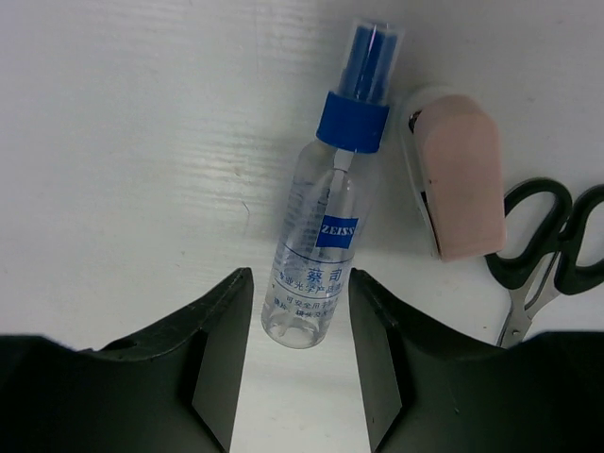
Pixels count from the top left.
Scanning the image like a line of Arabic text, which would you come to first, the stapler or the spray bottle seen at [321, 236]?
a) the stapler b) the spray bottle

a

If this image were rotated 180 degrees, which side of the stapler would the gripper be on, left or right?
a) right b) left

a

If the robot visits the spray bottle seen at [321, 236] first and then the scissors, which way does it travel between them, left or right?
a) right b) left

a

Would the test x < width / 2 evaluate to true for the scissors?
a) yes b) no

b

